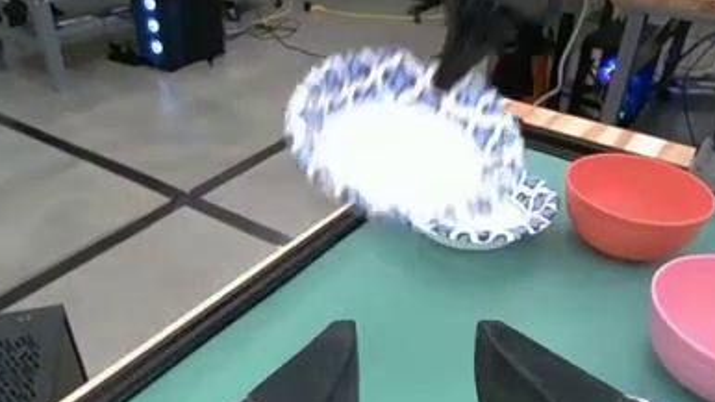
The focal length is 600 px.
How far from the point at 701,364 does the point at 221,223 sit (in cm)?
175.3

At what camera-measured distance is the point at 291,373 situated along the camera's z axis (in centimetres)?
8.2

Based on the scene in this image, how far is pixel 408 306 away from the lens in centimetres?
58.7

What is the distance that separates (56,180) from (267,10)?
2.40 metres

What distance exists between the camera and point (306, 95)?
49.0 cm

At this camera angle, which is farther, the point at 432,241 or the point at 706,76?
the point at 706,76

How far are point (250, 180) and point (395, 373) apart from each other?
6.048 feet

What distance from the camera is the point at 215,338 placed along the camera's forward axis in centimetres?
53.7

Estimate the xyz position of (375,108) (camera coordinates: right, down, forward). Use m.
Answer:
(0.015, -0.077, 0.514)

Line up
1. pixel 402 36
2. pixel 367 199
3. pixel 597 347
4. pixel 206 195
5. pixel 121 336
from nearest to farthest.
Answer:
1. pixel 367 199
2. pixel 597 347
3. pixel 121 336
4. pixel 206 195
5. pixel 402 36

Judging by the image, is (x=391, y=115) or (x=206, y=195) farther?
(x=206, y=195)

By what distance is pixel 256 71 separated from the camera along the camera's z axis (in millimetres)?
3388

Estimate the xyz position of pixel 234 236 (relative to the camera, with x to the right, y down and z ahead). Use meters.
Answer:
(-0.403, 0.117, 1.965)

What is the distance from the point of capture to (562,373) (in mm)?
82

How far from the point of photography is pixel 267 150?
2.53 metres

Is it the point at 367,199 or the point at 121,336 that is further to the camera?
the point at 121,336

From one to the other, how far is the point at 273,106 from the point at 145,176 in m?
0.84

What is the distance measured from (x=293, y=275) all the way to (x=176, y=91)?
2702mm

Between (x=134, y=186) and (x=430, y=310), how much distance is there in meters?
1.90

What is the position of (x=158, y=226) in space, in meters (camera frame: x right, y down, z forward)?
(-0.665, 0.089, 2.005)

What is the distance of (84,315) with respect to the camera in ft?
5.30

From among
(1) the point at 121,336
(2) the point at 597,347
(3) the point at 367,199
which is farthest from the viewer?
(1) the point at 121,336

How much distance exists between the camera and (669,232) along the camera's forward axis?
0.58m
